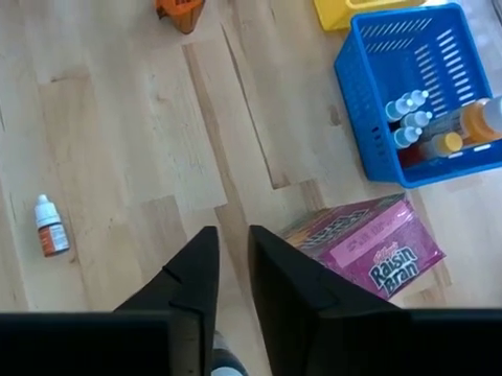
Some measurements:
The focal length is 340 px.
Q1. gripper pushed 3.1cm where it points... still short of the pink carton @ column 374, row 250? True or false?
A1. True

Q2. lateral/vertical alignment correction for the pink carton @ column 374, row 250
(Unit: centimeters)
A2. Right 7.9cm and down 4.0cm

